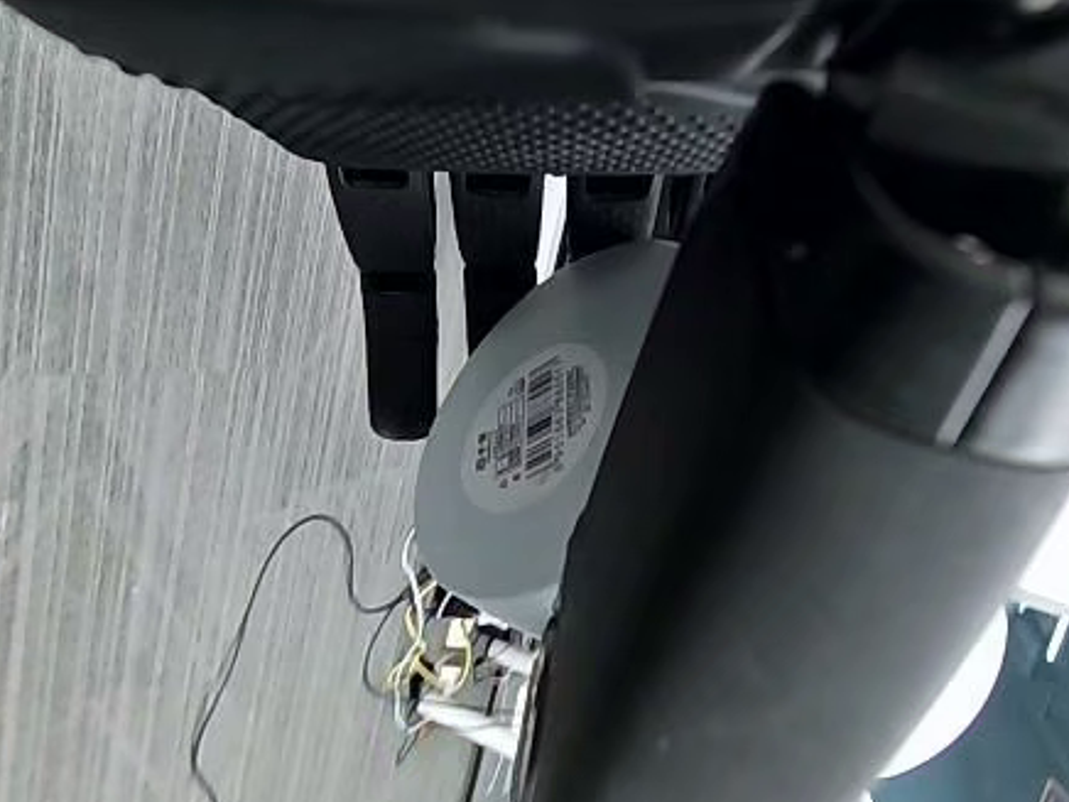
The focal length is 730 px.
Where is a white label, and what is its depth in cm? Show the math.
Position in the image: (535, 427)
Opposite edges: (472, 496), (598, 359)
Size in pixels = sqrt((598 - 472)^2 + (496 - 359)^2) = 186 px
Physical size ≈ 2.9 cm
Depth = focal length * physical size / size in pixels = 730 * 2.9 / 186 = 11.4 cm
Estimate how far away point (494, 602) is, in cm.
10.2
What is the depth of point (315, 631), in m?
1.313
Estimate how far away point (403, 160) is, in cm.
9.7
